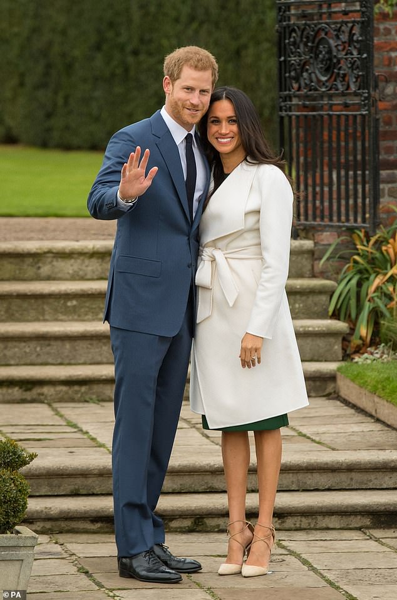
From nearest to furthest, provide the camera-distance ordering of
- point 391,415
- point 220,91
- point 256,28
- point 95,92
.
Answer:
point 220,91
point 391,415
point 256,28
point 95,92

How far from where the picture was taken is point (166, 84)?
749cm

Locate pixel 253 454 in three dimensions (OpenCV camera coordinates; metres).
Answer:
(0.26, 0.71, 9.79)

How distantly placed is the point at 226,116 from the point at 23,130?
2869 centimetres

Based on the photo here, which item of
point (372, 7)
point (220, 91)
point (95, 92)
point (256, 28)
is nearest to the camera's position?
point (220, 91)

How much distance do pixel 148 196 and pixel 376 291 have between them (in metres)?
6.01

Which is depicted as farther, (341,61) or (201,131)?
(341,61)

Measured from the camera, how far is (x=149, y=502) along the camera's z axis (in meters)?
7.82

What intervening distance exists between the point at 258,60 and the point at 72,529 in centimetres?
1926

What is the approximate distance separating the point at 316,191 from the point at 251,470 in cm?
527

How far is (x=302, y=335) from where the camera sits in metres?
13.0

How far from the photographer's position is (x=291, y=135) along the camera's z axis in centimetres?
1432

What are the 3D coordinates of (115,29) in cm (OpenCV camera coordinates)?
(-125, -408, 3200)

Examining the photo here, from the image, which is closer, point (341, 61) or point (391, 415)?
point (391, 415)

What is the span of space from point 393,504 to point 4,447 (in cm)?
262

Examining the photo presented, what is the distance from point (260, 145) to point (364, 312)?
5.60 meters

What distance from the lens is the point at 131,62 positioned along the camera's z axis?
104ft

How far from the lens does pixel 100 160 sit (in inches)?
1214

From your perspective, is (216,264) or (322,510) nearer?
(216,264)

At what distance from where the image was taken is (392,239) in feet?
45.1

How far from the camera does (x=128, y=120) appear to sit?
3237 centimetres

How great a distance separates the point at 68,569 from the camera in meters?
7.82

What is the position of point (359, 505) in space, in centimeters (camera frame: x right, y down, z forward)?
(69, 88, 915)
